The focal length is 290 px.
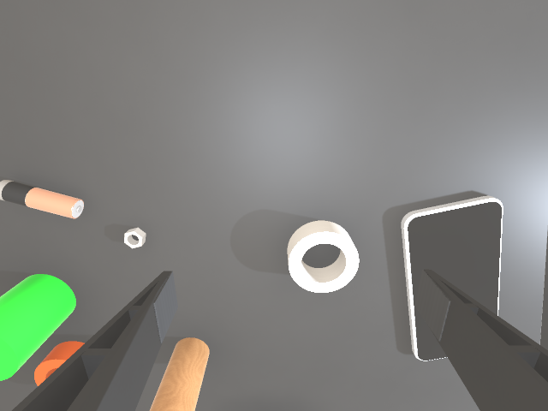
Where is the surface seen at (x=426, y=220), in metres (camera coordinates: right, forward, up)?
(0.108, 0.205, -0.011)

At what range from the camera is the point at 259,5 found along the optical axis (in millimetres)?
167

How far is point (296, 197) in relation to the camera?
20.8cm

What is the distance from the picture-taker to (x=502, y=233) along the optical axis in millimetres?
217

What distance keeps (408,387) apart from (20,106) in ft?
1.258

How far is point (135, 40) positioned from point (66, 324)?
0.772 ft

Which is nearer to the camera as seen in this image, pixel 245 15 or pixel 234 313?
pixel 245 15

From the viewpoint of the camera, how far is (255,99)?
0.185 meters

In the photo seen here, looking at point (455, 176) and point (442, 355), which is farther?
point (442, 355)

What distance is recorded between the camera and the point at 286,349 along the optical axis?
0.847ft

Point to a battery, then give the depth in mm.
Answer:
(40,199), 195 mm

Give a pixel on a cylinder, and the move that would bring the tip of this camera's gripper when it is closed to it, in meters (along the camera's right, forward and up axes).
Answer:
(182, 377), offset (-0.078, 0.098, -0.094)

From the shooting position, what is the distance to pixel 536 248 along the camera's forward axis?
0.728 feet

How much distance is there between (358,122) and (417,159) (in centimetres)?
4.9

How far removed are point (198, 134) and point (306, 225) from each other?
9.9cm

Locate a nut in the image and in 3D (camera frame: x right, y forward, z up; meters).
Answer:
(133, 241), at (-0.106, 0.218, -0.027)

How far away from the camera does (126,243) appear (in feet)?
0.702

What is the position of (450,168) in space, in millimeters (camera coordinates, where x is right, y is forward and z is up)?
(122, 200, 26)

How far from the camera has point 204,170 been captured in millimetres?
201

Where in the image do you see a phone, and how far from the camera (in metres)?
(453, 255), 0.215 metres

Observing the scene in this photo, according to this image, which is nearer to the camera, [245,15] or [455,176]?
[245,15]
